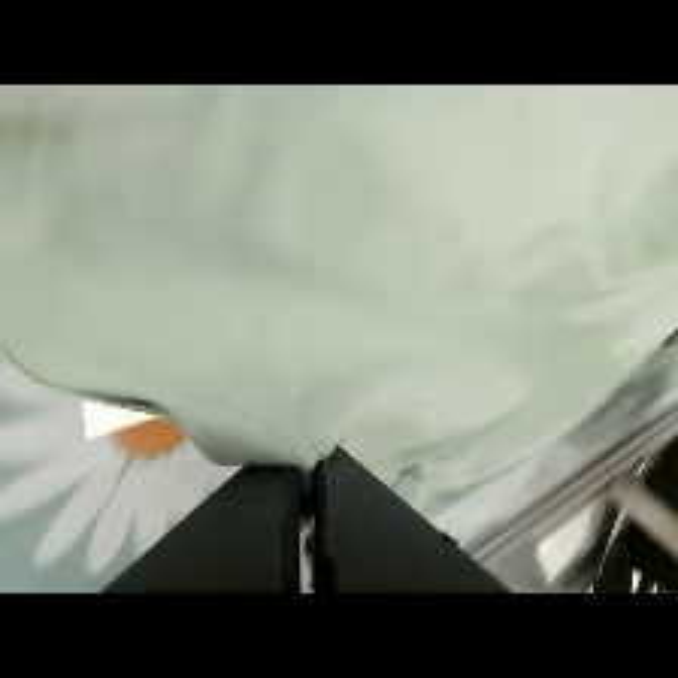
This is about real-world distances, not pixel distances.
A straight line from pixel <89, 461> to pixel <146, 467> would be 2.4cm long.
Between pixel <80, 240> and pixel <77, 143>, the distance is 2.5cm.
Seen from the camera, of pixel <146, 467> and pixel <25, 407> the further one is pixel <146, 467>.
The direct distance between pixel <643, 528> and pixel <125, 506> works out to 54.4cm.
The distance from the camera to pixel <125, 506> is 25.0cm.
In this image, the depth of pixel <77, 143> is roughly 17.3cm.
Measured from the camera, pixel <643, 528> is 64.8cm away.
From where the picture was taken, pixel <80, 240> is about 18.6cm away.
